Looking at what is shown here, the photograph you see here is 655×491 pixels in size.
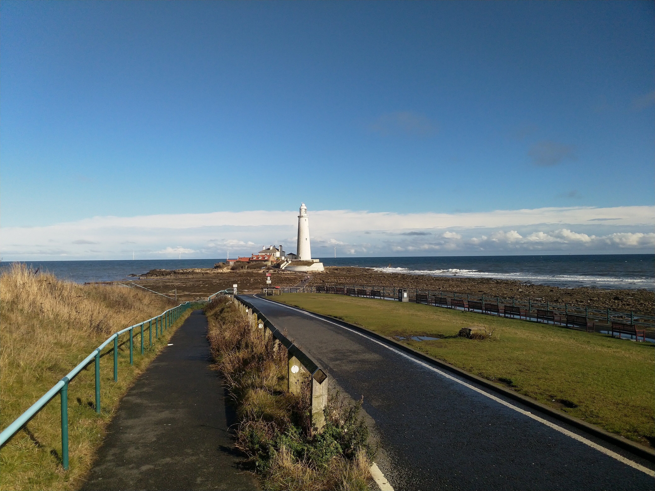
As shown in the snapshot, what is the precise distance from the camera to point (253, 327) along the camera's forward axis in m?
11.4

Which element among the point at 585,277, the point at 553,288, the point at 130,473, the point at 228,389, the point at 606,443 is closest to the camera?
the point at 130,473

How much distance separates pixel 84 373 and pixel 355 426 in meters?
5.51

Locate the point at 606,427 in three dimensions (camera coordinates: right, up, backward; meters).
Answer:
(3.78, -2.47, -6.02)

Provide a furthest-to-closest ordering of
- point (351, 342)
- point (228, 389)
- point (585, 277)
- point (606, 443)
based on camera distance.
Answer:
point (585, 277)
point (351, 342)
point (228, 389)
point (606, 443)

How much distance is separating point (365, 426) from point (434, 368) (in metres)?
5.02

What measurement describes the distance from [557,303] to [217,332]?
31.7 m

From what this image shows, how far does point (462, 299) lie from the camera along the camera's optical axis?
96.1 feet

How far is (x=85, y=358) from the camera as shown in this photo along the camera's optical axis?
21.1 ft

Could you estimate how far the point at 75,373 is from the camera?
5336 millimetres

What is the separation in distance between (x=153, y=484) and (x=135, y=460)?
2.32ft

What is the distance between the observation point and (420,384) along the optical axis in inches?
328

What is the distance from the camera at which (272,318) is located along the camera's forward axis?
18656 millimetres

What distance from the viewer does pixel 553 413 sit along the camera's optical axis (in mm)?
6648

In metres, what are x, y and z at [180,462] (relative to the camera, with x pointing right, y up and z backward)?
(-1.64, -2.43, -4.98)

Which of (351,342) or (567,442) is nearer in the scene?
(567,442)

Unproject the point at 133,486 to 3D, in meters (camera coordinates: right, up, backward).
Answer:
(-1.93, -2.40, -4.41)

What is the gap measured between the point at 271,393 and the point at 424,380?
3387 millimetres

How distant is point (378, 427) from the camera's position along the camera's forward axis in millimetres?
6164

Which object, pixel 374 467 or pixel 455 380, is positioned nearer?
pixel 374 467

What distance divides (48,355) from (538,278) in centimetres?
7659

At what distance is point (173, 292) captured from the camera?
51.8m

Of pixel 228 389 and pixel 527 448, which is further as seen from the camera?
pixel 228 389
